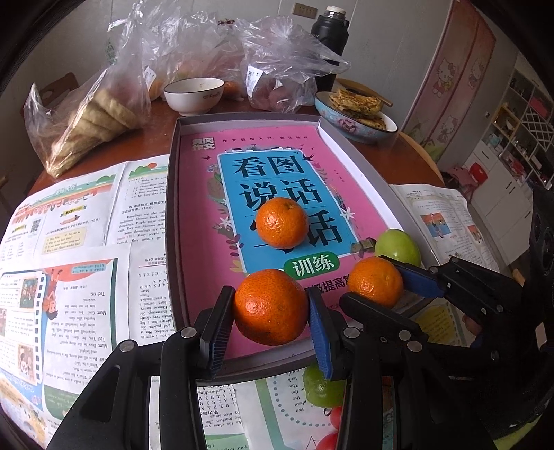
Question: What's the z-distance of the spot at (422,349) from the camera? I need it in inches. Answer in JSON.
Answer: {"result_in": 2.4}

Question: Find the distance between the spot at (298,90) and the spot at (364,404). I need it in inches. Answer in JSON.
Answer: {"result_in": 17.3}

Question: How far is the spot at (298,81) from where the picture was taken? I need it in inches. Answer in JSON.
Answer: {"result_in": 12.0}

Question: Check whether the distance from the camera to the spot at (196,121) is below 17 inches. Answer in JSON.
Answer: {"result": true}

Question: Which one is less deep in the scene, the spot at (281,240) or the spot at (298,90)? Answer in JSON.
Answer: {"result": "spot at (281,240)"}

